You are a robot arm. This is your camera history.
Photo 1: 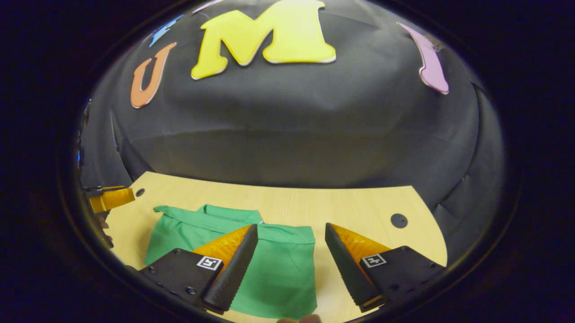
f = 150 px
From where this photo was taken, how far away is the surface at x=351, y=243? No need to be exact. roughly 4 inches
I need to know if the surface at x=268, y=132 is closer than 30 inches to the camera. yes
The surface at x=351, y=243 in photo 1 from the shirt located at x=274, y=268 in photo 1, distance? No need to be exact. roughly 7 inches
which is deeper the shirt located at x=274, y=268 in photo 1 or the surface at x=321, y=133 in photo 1 the surface at x=321, y=133 in photo 1
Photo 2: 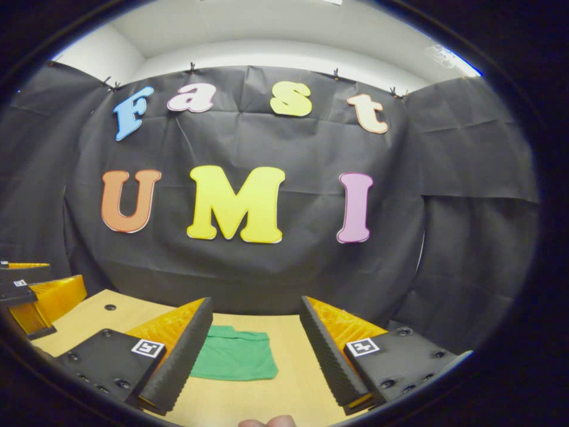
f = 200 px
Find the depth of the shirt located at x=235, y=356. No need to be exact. roughly 15 inches
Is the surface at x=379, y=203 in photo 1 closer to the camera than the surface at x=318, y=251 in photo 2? yes
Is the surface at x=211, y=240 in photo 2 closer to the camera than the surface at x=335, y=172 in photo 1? no
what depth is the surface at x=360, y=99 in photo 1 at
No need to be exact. roughly 10 inches
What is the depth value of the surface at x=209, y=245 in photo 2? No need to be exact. roughly 25 inches
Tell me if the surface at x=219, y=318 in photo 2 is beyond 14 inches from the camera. yes
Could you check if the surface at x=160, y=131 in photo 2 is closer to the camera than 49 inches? yes
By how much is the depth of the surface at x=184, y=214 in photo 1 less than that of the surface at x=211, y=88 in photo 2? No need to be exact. 15 inches
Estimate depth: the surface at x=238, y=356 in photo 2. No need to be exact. roughly 15 inches
